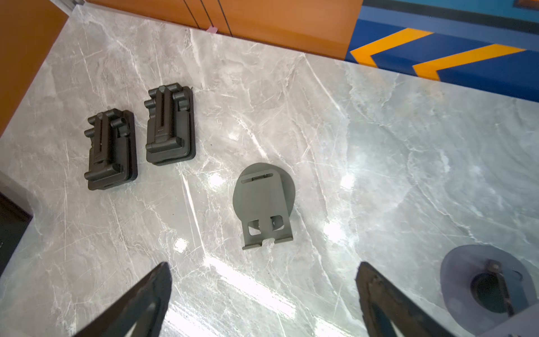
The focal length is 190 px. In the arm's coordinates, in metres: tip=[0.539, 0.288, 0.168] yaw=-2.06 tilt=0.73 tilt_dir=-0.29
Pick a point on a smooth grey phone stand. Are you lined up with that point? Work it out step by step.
Smooth grey phone stand: pixel (264, 191)
Spot straight below the gripper: (283, 240)
Offset right in the picture: about -0.023 m
Offset up in the picture: about 0.054 m
Picture right, in the arm's axes = (cos(yaw), sin(yaw)) = (cos(-2.06), sin(-2.06)) = (-0.470, -0.883)
Picture up, in the arm's axes = (-sin(yaw), cos(yaw)) = (0.883, -0.470)
Move = offset right * picture right + offset up * picture up = -0.023 * (-0.470, -0.883) + 0.054 * (0.883, -0.470) = (0.058, -0.005) m
New position = tip + move = (0.539, 0.288) + (0.058, -0.005) = (0.597, 0.283) m
Length of the move = sqrt(0.058^2 + (-0.005)^2) = 0.058 m
Lined up (within 0.02 m)? 0.058 >= 0.02, so no
